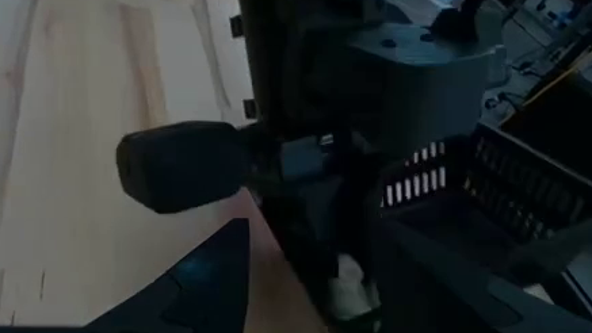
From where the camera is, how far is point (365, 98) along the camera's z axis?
156 mm

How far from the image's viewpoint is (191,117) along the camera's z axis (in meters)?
0.32

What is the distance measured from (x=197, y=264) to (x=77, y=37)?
0.31 meters

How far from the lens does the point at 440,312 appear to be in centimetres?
7.3

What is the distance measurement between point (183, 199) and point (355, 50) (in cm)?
8.6

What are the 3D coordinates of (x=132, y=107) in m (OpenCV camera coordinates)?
(-0.115, -0.041, 0.300)

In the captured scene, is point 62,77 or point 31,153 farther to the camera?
point 62,77

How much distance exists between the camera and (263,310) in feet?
0.79

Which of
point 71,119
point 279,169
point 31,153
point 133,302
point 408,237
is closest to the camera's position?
point 133,302

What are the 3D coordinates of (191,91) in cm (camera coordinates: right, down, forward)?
(-8.3, -6.0, 34.5)

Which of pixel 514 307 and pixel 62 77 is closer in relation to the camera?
pixel 514 307

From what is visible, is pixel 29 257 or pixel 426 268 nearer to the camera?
pixel 426 268

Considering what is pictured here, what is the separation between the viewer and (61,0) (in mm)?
349

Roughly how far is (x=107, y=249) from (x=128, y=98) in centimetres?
12.7

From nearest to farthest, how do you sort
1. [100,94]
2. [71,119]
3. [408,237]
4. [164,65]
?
[408,237], [71,119], [100,94], [164,65]

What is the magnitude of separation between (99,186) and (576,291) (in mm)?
359

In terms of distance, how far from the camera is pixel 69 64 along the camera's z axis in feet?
0.99

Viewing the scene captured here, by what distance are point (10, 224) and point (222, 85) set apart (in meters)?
0.20

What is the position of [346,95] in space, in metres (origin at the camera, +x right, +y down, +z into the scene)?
(0.018, -0.026, 0.163)

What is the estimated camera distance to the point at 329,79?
167 millimetres

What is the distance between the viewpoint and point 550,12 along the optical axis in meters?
4.35

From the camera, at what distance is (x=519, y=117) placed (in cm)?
226.1

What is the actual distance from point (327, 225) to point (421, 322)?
0.428 ft
